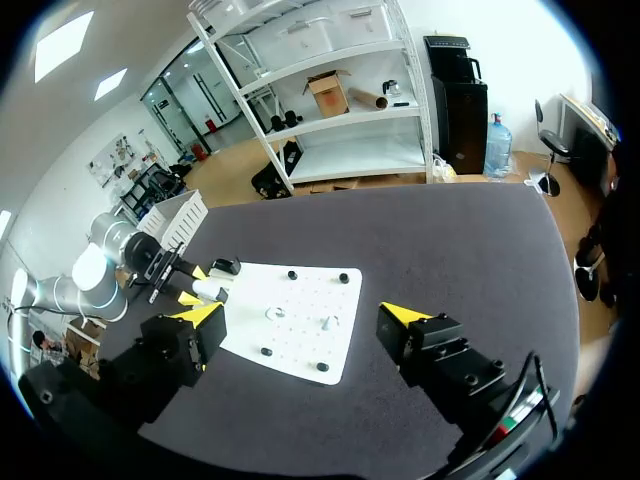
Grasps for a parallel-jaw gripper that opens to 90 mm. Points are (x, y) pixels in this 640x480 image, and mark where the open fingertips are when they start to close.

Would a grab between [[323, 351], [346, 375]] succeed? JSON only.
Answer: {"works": false, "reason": "slips"}

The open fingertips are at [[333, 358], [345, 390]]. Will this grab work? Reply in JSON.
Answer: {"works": false, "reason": "slips"}

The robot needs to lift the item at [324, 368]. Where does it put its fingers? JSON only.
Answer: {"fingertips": [[306, 365], [342, 368]]}

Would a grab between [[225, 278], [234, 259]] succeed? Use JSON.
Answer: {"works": true}

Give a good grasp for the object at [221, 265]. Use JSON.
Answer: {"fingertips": [[213, 274], [248, 264]]}

